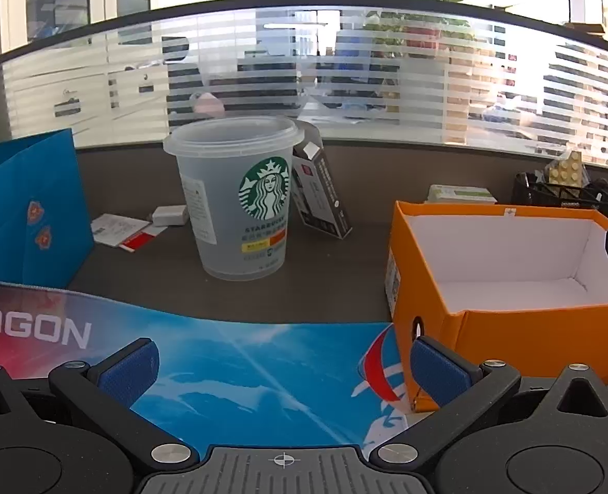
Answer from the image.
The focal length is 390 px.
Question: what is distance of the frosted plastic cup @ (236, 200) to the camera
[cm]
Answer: 41.3 centimeters

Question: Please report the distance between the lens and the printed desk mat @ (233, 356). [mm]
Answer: 353 millimeters

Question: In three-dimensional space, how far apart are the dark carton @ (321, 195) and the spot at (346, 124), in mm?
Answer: 132 millimeters

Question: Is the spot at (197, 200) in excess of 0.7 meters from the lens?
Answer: nope

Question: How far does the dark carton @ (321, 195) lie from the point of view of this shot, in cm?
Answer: 50.9 centimeters

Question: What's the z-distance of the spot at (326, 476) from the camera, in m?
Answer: 0.055 meters

